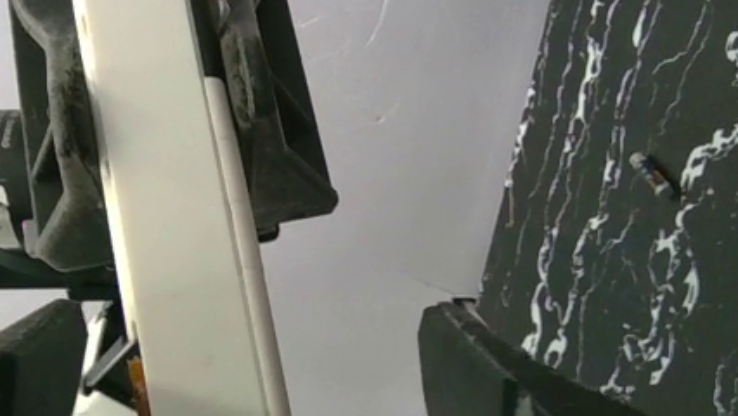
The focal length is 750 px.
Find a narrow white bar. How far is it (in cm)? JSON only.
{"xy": [186, 250], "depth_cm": 12.0}
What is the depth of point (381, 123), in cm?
70.4
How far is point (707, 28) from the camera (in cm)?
45.6
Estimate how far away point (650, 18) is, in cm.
51.5
